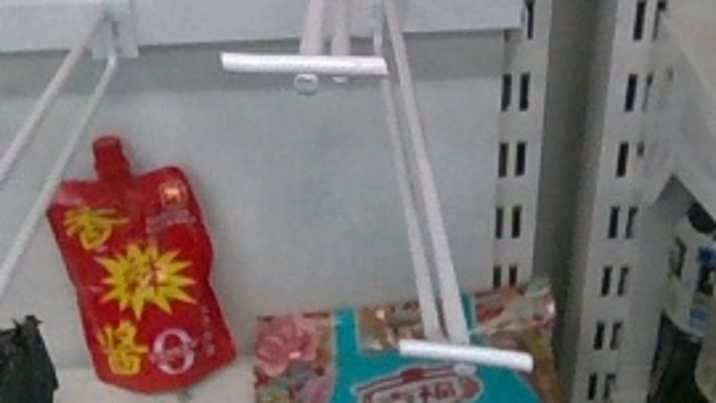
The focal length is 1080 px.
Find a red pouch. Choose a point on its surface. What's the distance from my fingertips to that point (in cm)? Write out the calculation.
Where the fingertips would meet: at (486, 371), depth ≈ 10.0 cm
Red pouch: at (131, 231), depth ≈ 65.7 cm
Forward = object depth − fingertip depth = 65.7 − 10.0 = 55.7 cm
Right of the fingertips ≈ -17.0 cm
Down from the fingertips ≈ 4.0 cm
Distance = √(forward² + right² + down²) = √(55.7² + (-17.0)² + 4.0²) = 58.4 cm
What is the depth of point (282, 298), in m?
0.712
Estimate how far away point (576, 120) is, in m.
0.702
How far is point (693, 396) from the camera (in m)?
0.680
